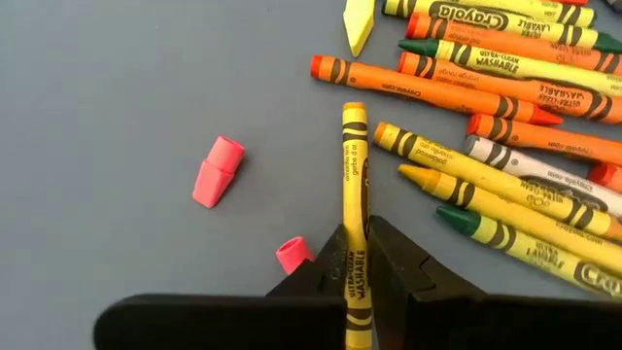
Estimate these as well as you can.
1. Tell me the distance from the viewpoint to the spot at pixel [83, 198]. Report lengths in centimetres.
11.8 centimetres from the camera.
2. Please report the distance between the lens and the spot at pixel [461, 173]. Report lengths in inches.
It's 4.2 inches away.
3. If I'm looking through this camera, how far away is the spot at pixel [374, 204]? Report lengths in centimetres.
It's about 11.2 centimetres away.
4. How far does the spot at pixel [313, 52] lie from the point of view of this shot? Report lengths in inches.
The camera is 4.9 inches from the spot at pixel [313, 52].
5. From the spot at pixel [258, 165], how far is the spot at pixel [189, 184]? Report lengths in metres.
I'd say 0.027 metres.
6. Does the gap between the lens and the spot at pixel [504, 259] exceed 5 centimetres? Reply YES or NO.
YES
